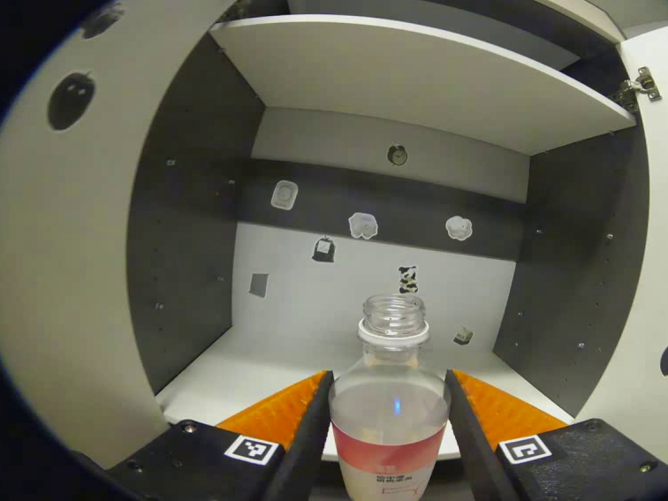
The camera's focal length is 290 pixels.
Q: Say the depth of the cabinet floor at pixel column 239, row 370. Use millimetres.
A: 329mm.
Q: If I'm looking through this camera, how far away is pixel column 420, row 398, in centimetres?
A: 10.1cm.
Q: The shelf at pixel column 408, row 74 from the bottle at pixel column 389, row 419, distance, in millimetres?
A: 351mm.
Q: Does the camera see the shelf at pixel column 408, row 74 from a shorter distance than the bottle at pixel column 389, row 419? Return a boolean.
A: False
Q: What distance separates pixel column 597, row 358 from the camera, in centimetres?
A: 18.9cm.
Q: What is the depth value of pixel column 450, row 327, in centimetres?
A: 44.0cm.
